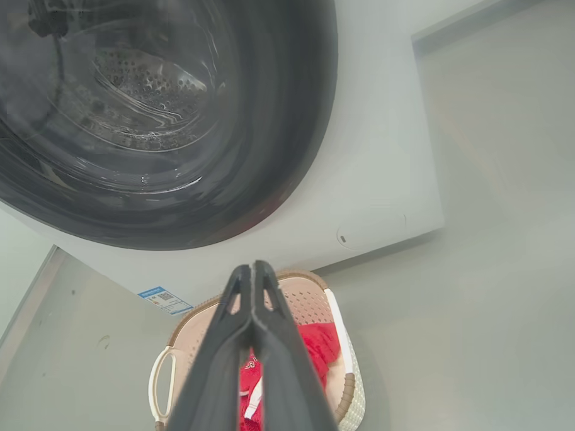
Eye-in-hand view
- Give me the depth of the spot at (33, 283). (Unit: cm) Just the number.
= 90.5
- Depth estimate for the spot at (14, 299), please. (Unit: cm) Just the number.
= 84.6
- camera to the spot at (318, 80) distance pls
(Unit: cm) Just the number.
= 30.5
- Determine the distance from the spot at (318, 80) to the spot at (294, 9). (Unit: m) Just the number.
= 0.060
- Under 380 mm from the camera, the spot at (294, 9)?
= yes
